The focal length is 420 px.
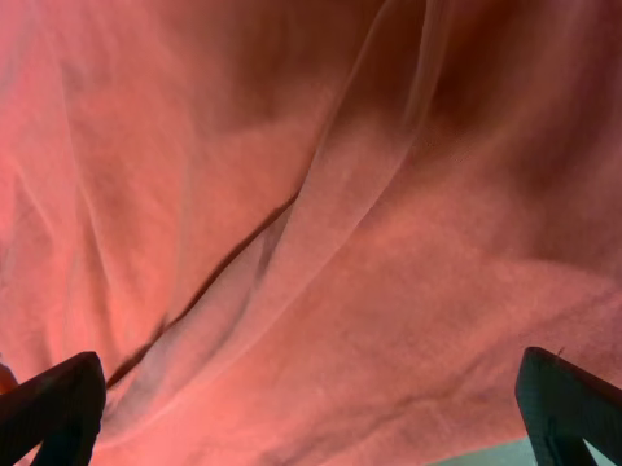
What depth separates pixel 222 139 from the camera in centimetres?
15.9

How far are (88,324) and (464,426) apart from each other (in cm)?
20.8

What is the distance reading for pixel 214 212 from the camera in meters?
0.173

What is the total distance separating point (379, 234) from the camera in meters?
0.142

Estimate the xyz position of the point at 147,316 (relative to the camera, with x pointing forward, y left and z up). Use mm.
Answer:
(218, 85, -44)

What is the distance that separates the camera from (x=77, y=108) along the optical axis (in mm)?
186

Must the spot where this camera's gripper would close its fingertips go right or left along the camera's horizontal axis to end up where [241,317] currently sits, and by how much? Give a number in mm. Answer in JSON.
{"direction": "left", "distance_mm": 26}

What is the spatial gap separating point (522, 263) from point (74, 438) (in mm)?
121

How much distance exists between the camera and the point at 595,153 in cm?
10.6

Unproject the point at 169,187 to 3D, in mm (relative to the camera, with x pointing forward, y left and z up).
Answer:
(180, 61, 20)

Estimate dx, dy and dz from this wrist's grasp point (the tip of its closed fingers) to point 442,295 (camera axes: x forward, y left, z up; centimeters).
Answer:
(4.3, -4.4, 1.4)

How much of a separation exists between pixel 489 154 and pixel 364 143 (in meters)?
0.036

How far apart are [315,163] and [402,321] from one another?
0.206 ft

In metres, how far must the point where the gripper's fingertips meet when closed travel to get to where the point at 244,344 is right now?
0.079

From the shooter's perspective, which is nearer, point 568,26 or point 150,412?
point 568,26

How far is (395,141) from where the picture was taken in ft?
0.415

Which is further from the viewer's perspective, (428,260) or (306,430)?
(306,430)

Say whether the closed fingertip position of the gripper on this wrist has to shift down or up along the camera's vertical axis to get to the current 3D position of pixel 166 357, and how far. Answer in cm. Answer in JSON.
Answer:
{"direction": "down", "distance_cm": 2.5}

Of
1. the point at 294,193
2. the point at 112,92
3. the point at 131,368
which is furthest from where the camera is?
the point at 131,368

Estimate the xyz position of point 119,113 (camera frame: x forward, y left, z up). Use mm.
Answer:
(177, 81, 51)

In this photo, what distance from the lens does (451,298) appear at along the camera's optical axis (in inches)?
5.37

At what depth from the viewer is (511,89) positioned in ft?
0.361

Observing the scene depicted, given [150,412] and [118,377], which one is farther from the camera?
[118,377]

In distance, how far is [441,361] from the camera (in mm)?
146

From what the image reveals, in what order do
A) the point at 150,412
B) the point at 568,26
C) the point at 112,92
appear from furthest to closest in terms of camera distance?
the point at 150,412 → the point at 112,92 → the point at 568,26

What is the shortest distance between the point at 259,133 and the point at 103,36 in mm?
82

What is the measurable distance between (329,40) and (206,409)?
18.8 cm
